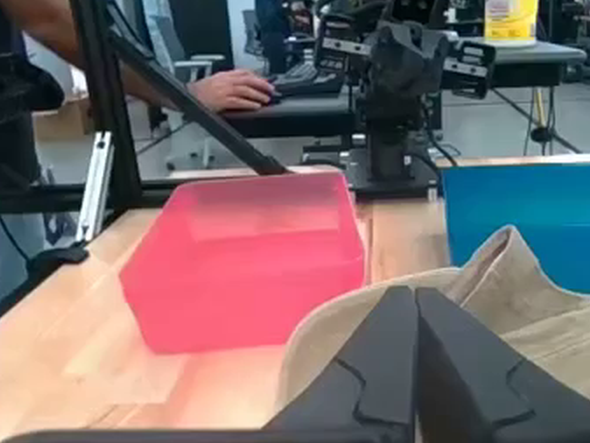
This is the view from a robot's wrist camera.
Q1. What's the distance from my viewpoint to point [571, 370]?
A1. ~28.5 centimetres

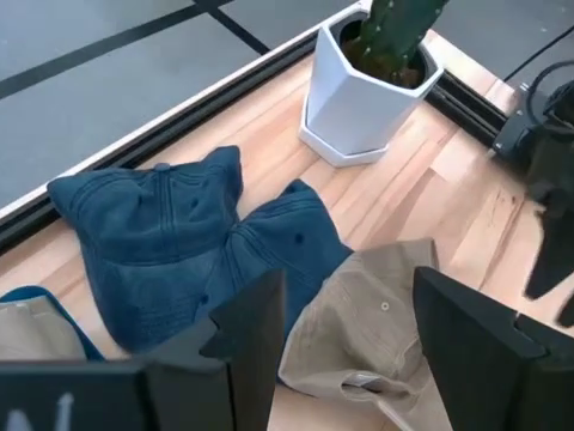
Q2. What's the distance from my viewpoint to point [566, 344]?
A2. ~6.1 centimetres

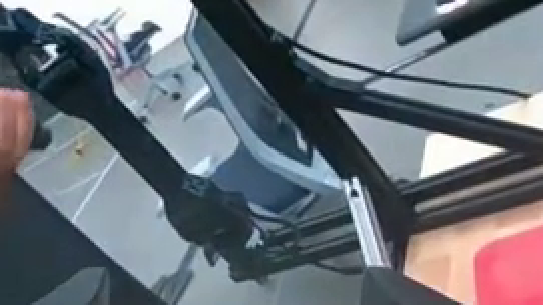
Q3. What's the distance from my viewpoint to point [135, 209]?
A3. ~399.7 centimetres

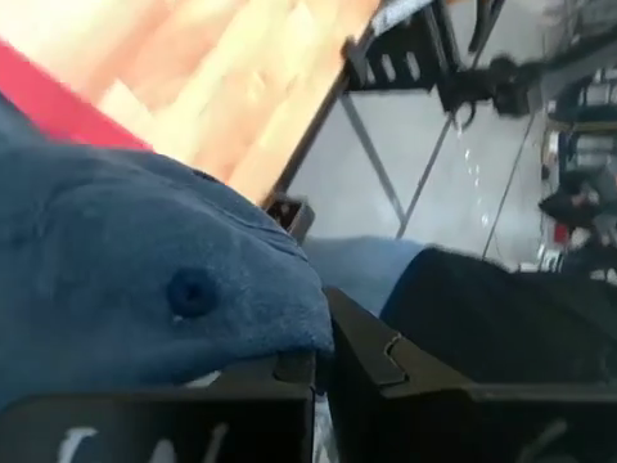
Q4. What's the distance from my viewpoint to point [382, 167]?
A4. ~235.3 centimetres

